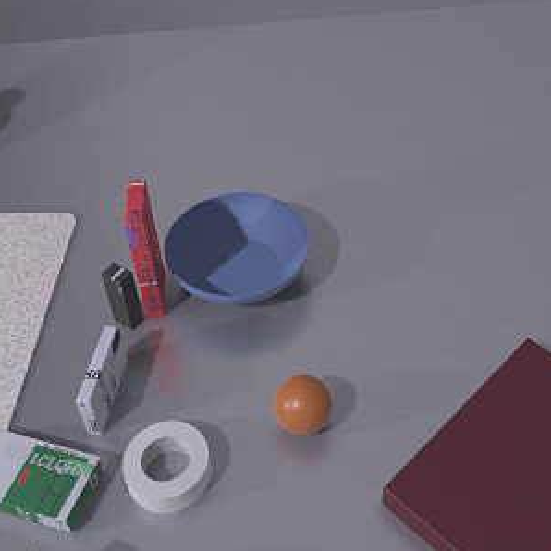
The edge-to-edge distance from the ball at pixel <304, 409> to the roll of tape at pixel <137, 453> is 4.9 cm.
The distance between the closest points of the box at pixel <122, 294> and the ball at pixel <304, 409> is 13.5 cm.
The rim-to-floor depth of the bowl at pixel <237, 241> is 3.1 cm.
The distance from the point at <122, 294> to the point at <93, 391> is 8.1 cm.
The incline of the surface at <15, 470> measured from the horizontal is 0°.
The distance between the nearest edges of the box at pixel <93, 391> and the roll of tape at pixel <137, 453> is 3.1 cm.
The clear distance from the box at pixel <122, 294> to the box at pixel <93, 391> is 2.7 cm.
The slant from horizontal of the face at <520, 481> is 0°.
